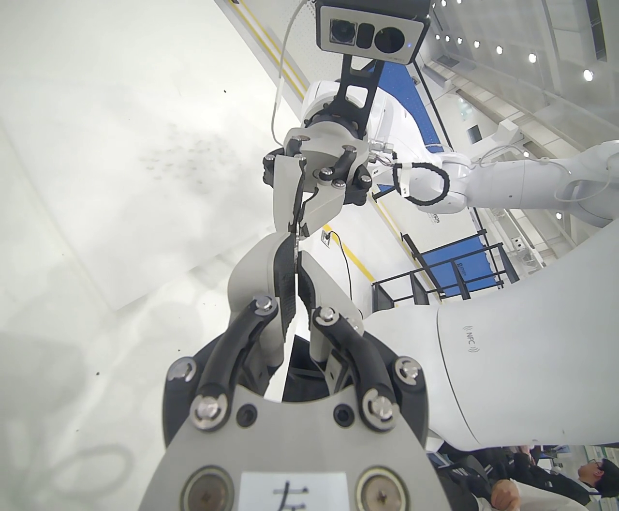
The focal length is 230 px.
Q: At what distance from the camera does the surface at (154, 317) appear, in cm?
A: 19.4 cm
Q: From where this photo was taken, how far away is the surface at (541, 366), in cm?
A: 25.3 cm
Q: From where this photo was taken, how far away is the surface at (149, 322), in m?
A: 0.189 m
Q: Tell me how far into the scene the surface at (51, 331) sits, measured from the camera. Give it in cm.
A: 14.0 cm
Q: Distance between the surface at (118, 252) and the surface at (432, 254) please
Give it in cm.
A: 474.2 cm
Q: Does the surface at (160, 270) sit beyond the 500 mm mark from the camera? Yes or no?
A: no
